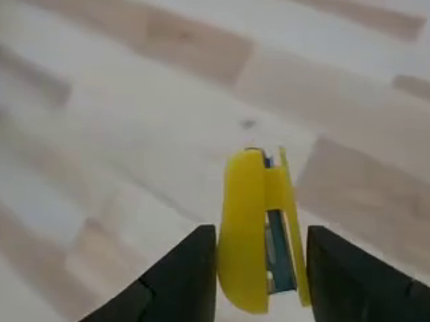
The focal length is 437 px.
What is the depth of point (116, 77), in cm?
36.7
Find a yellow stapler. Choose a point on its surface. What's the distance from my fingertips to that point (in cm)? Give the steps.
Where the fingertips would meet: pixel (264, 243), depth ~ 11.0 cm
Yellow stapler: pixel (260, 230), depth ~ 10.3 cm
Forward = object depth - fingertip depth = 10.3 - 11.0 = -0.7 cm
Right of the fingertips ~ -0.2 cm
Down from the fingertips ~ -0.4 cm
Total distance = sqrt(forward**2 + right**2 + down**2) = sqrt((-0.7)**2 + (-0.2)**2 + (-0.4)**2) = 0.8 cm
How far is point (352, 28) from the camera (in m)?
0.277
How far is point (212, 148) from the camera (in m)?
0.311
